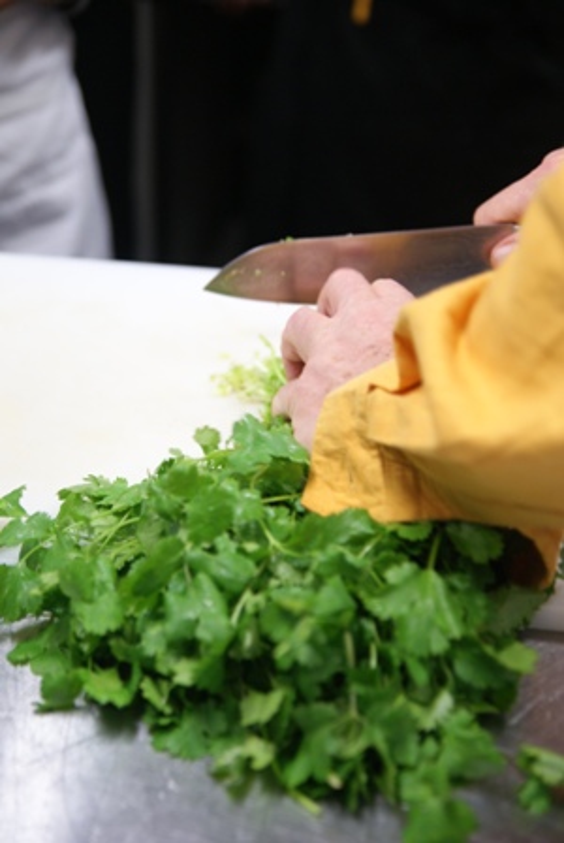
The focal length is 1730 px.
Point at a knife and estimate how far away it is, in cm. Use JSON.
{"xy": [363, 256], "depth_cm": 119.0}
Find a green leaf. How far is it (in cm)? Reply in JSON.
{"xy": [109, 687], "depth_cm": 91.0}
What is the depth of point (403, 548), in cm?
93.0
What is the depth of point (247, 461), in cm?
97.0
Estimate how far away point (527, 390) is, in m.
0.838
